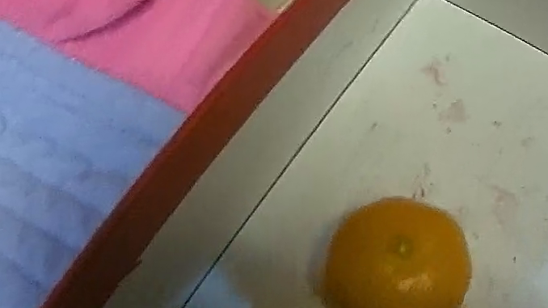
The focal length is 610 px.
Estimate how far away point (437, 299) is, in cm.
15.4
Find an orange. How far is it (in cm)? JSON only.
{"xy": [398, 267], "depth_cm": 15.2}
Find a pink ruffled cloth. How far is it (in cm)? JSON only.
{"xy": [133, 4], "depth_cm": 18.0}
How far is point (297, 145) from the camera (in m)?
0.189
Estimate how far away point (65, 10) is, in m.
0.179
